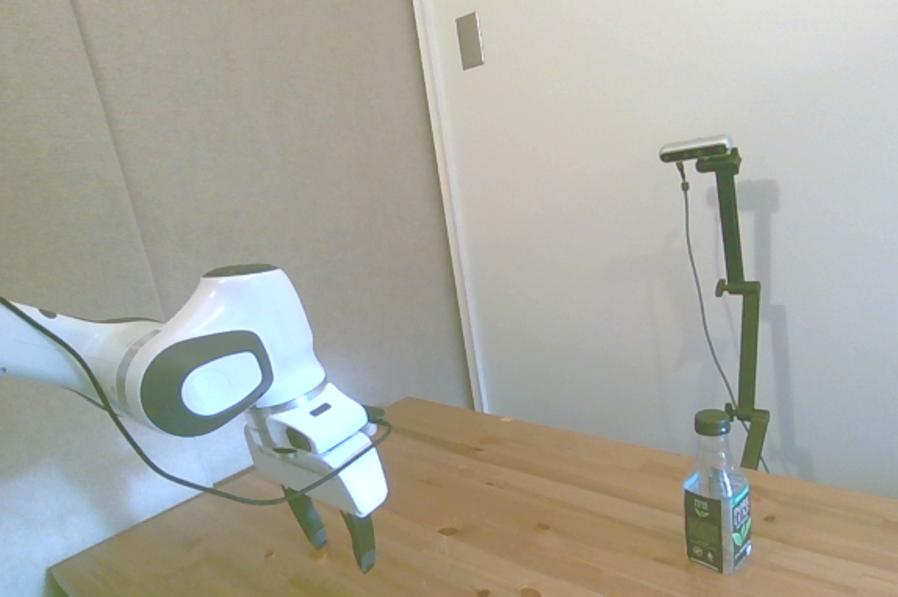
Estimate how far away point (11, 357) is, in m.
0.505
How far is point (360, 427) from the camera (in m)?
0.600
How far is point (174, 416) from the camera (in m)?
0.504
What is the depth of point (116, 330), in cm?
57.1
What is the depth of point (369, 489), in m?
0.598
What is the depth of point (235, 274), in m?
0.557
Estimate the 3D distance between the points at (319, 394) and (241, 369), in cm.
9.6
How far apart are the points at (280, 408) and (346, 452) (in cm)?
7.7
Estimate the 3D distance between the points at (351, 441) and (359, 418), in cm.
2.4
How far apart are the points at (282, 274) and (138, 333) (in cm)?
13.4
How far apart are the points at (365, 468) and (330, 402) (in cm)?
7.4
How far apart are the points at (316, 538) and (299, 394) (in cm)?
21.9
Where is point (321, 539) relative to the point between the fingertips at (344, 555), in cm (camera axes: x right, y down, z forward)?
-3.3, -1.1, 2.1
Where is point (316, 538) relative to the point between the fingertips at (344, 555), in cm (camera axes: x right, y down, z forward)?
-3.7, -1.4, 1.6
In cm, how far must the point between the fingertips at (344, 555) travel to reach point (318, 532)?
4.5
